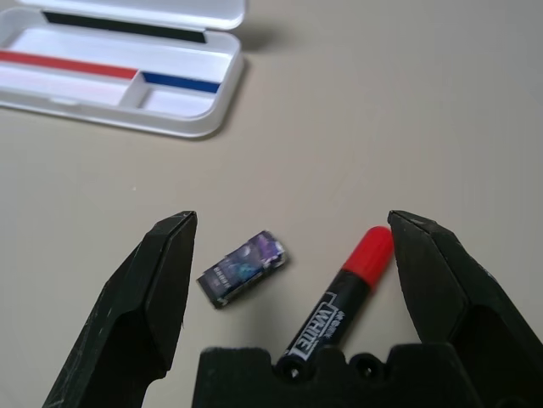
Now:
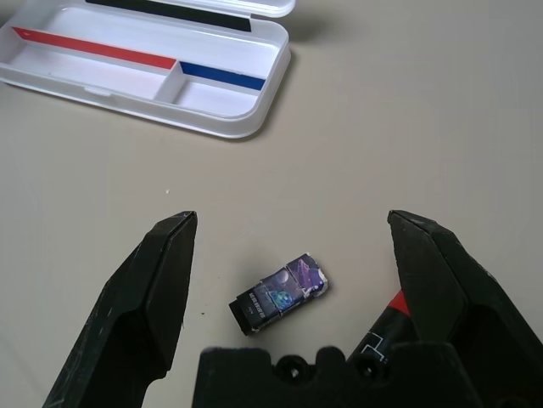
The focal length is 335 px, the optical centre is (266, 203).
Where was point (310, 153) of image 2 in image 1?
[265, 145]
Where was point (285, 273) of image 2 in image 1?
[247, 247]
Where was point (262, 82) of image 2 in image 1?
[218, 85]
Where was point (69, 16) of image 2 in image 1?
[33, 37]
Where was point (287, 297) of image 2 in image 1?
[249, 268]
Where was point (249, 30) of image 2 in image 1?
[204, 41]
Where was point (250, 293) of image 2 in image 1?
[216, 268]
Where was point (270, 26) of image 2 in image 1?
[223, 37]
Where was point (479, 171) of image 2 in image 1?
[413, 150]
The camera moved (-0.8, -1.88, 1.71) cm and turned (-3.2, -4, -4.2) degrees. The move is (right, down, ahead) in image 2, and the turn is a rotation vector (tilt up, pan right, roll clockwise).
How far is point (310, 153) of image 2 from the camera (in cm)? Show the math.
Match in image 1: (265, 145)
Lens distortion: small
Corrected for the turn = (265, 145) rotated by (3.2, 4, 4.2) degrees = (294, 126)
Parallax in y = 126 − 153 = -27 px
Pixels from centre = 126 − 203 = -77 px
Depth = (focal length × move down − pixels from centre × move ahead) / parallax = (335 × (-1.88) − (-77) × 1.71) / (-27) = (-629.8 − (-131.67)) / (-27) = -498.13 / (-27) = 18.4 cm
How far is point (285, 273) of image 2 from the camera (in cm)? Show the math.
Match in image 1: (247, 247)
Lens distortion: small
Corrected for the turn = (247, 247) rotated by (3.2, 4, 4.2) degrees = (268, 227)
Parallax in y = 227 − 273 = -46 px
Pixels from centre = 227 − 203 = 24 px
Depth = (focal length × move down − pixels from centre × move ahead) / parallax = (335 × (-1.88) − 24 × 1.71) / (-46) = (-629.8 − 41.04) / (-46) = -670.84 / (-46) = 14.6 cm
